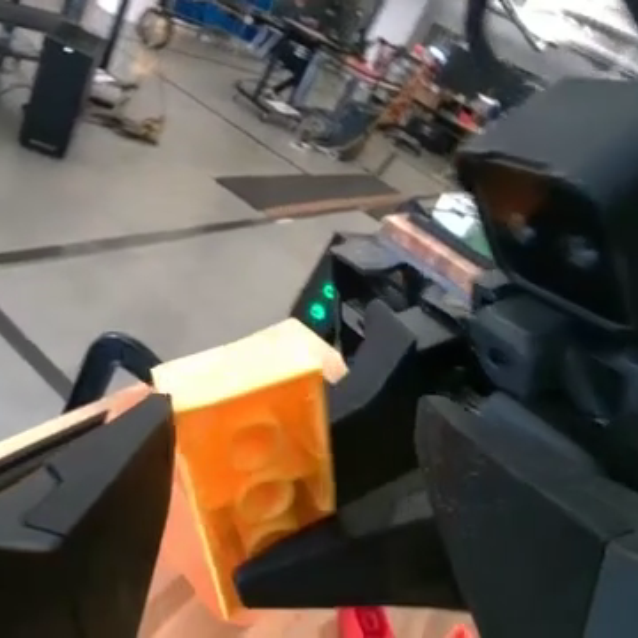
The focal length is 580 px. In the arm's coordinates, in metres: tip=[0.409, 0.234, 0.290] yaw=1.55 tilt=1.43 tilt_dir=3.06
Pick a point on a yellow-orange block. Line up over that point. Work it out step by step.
Yellow-orange block: at (245, 387)
Where the gripper would land: (225, 560)
Offset right in the picture ≈ -0.012 m (measured parallel to the ground, though from here the point appears right of the landing spot)
Offset up in the picture ≈ 0.009 m
Picture right, in the arm's axes = (cos(yaw), sin(yaw)) = (cos(1.55), sin(1.55)) = (0.021, 1.000)
Picture up, in the arm's axes = (-sin(yaw), cos(yaw)) = (-1.000, 0.021)
Move = offset right × picture right + offset up × picture up = -0.012 × (0.021, 1.000) + 0.009 × (-1.000, 0.021) = (-0.009, -0.012) m
Target = tip + move = (0.409, 0.234) + (-0.009, -0.012) = (0.400, 0.222) m
Distance to move = √((-0.009)² + (-0.012)²) = 0.015 m
Lined up to begin with (within 0.02 m)? 0.015 < 0.02, so yes
